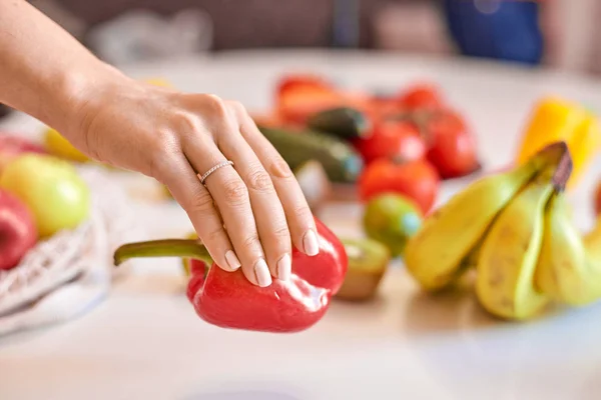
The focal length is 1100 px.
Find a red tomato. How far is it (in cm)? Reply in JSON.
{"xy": [401, 181], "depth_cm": 98.1}
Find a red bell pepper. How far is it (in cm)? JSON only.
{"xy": [248, 297], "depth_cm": 71.8}
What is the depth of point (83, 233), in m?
0.87
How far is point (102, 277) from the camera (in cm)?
85.5
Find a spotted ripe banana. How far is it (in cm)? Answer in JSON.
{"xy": [518, 249], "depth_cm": 79.0}
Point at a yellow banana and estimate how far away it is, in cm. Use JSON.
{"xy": [468, 222], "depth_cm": 80.9}
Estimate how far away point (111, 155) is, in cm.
72.6
